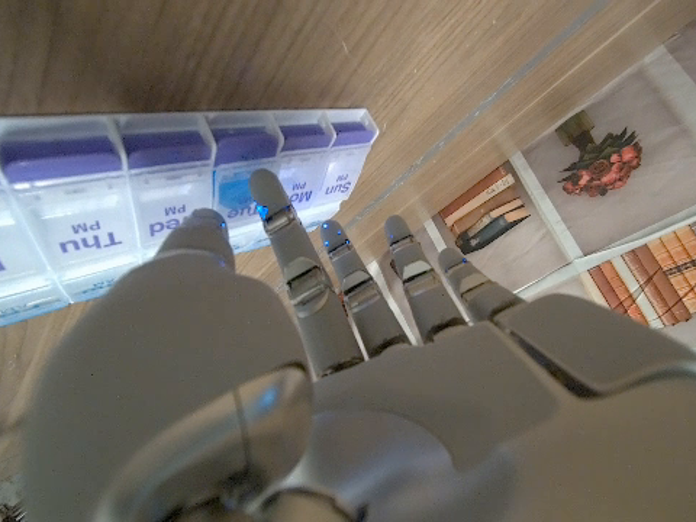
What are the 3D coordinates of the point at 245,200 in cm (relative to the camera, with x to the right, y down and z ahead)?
(-5.3, -2.8, 16.9)

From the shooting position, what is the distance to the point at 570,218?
1.547ft

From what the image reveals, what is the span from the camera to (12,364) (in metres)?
0.24

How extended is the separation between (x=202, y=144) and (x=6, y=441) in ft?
1.55

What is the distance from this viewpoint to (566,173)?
18.41 inches

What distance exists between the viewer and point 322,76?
0.15 meters

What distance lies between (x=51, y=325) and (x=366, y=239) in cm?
34.8

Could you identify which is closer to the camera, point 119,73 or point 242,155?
point 119,73

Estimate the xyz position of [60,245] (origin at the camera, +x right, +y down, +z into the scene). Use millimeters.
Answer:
(-108, -5, 125)

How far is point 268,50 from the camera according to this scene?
0.13m

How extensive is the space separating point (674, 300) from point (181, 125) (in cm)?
58.3

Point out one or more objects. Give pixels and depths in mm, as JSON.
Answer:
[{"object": "small blue capsule", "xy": [235, 190], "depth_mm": 159}]

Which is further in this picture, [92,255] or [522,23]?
[522,23]

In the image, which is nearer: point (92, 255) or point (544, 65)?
point (92, 255)

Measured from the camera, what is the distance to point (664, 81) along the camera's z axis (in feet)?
1.30

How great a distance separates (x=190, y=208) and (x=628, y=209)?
0.54 m

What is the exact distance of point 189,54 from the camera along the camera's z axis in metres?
0.12

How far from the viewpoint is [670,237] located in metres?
0.41
